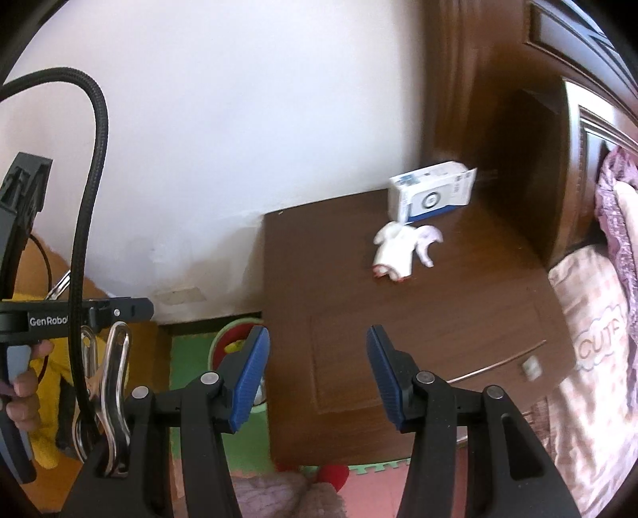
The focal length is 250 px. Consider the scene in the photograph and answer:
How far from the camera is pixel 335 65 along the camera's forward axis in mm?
250

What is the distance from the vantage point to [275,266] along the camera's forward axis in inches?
14.35

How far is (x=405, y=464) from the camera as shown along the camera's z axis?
1.777 ft

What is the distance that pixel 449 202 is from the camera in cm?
34.6

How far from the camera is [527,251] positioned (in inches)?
11.68

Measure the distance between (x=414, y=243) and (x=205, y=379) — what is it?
1.059 ft

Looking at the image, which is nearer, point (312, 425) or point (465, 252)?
point (312, 425)

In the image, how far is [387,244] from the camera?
1.073 ft

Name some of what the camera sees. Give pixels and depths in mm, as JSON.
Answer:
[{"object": "dark wooden counter", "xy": [439, 319], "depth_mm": 278}, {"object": "trash bin", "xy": [235, 339], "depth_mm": 644}]

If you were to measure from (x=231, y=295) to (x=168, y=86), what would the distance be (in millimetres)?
629

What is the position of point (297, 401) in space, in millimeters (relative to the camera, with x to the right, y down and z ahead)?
(-27, 155, 253)

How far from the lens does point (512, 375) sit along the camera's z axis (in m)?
0.22

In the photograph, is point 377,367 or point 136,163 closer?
point 377,367

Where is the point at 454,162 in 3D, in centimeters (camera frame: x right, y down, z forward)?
(22.1, -17.2, 33.4)

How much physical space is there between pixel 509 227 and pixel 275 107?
42.7cm

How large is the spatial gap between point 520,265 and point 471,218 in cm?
11.3

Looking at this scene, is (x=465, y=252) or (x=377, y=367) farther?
(x=465, y=252)

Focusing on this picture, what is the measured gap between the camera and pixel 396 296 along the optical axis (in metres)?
0.30
